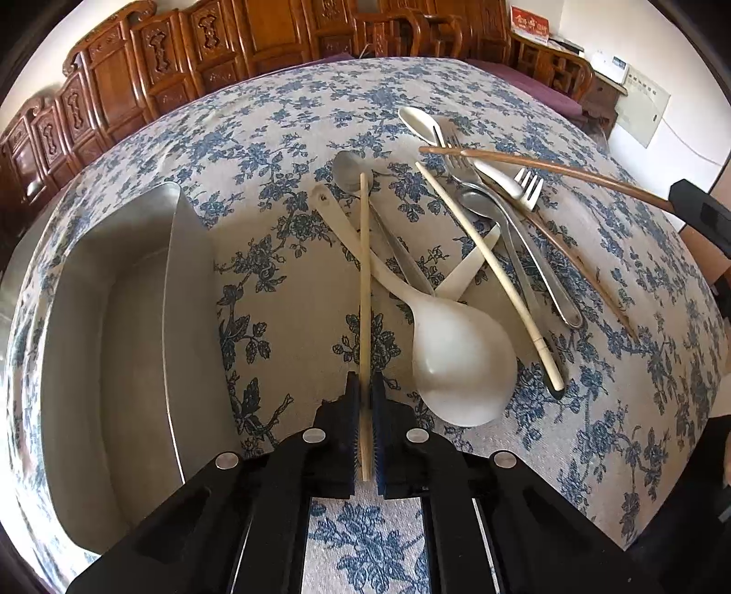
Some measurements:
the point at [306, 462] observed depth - 6.9 cm.
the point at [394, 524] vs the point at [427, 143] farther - The point at [427, 143].
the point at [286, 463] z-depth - 6.6 cm.
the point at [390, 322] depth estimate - 14.6 cm.
